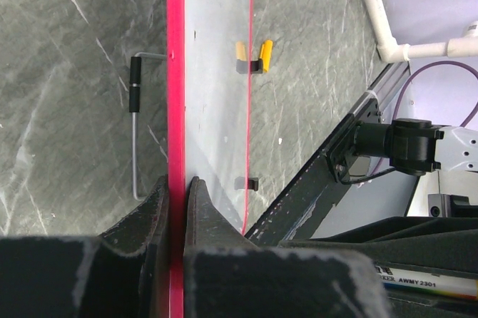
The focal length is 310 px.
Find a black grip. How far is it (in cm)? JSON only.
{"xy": [135, 90], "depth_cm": 31.0}
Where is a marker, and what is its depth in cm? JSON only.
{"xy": [425, 282], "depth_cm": 13.2}
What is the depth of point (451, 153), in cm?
45.0
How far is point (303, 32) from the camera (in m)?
0.47
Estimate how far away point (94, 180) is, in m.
0.30
